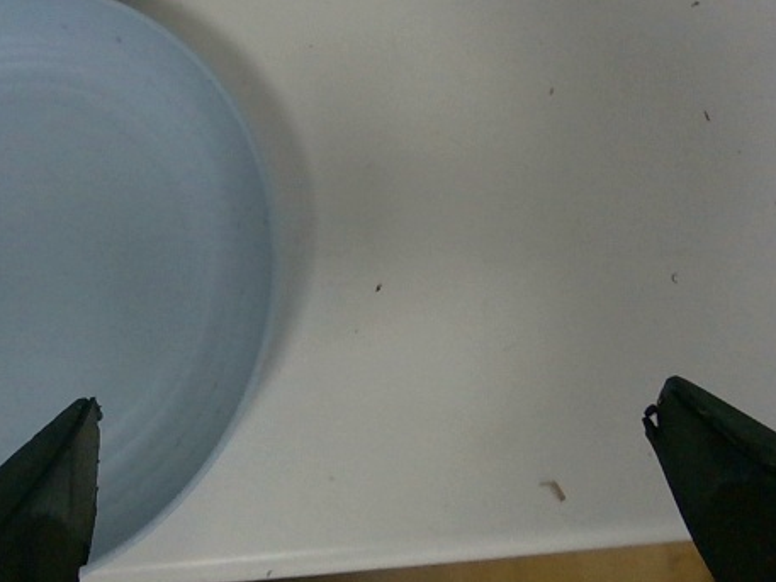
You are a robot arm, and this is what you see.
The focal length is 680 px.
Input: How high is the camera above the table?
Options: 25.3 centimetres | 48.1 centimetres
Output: 25.3 centimetres
